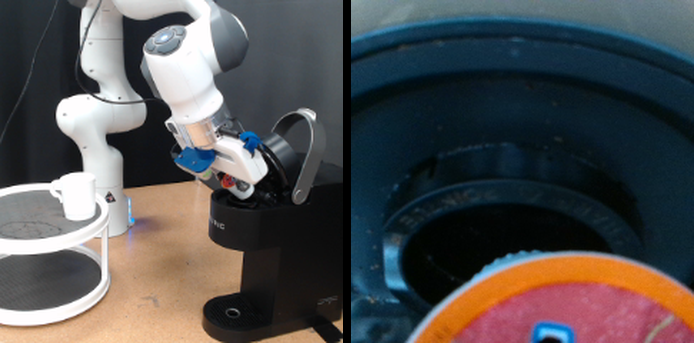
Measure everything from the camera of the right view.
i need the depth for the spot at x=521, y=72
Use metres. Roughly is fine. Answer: 0.06 m or so.
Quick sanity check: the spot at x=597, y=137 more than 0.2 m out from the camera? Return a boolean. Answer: false
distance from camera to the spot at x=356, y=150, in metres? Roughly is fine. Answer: 0.08 m from the camera.
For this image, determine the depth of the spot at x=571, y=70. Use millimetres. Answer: Looks like 62 mm.
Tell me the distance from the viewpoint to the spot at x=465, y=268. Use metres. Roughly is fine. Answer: It's 0.12 m away.
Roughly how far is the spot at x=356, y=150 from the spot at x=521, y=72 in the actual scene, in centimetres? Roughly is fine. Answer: roughly 4 cm
